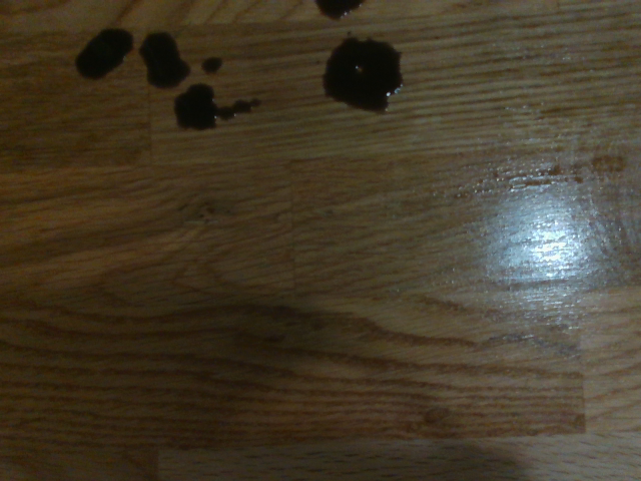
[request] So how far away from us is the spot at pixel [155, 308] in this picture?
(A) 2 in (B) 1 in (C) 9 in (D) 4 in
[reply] C
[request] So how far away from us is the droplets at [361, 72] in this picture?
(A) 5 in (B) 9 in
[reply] B
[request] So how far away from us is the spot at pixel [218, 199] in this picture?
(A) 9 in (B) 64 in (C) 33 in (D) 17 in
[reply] A
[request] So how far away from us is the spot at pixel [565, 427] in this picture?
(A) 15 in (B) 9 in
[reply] B
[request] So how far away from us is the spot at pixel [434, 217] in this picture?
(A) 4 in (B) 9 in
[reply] B
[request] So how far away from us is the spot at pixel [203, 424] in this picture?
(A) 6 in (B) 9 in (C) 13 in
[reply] B
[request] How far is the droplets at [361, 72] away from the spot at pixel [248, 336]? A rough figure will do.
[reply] 4 in
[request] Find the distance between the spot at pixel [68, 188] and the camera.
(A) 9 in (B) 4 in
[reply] A
